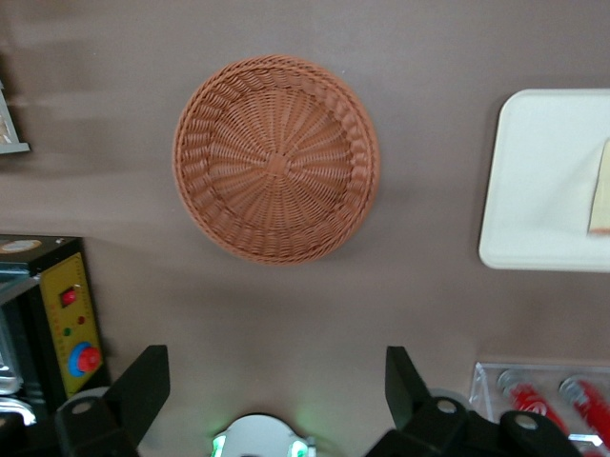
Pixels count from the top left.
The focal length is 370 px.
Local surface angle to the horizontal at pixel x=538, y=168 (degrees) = 0
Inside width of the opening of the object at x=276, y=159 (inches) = 11
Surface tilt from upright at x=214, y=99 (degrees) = 37
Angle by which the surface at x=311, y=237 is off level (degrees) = 47
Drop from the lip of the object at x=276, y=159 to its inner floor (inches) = 2
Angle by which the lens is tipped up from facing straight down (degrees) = 18
